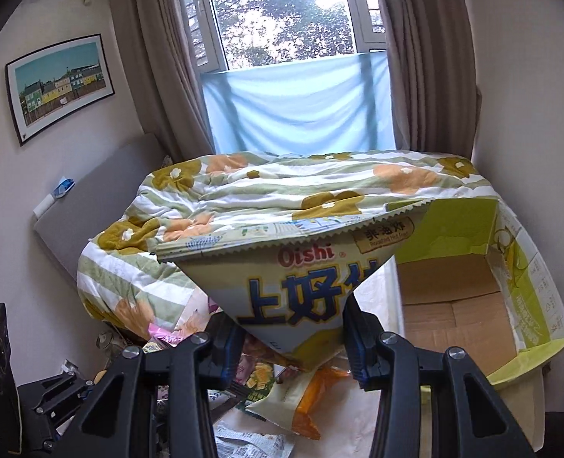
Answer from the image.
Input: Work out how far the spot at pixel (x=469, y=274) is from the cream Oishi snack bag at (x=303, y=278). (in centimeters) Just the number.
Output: 45.1
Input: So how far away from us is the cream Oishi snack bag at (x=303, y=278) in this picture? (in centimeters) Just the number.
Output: 8.8
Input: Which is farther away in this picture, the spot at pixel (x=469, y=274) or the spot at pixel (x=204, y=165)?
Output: spot at pixel (x=204, y=165)
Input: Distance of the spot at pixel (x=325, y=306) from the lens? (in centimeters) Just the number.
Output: 8.8
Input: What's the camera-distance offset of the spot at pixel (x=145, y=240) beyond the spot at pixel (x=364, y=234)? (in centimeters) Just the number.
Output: 87.2
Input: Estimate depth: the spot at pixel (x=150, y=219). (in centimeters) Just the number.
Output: 104.8
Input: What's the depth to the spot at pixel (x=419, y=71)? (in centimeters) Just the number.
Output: 93.9
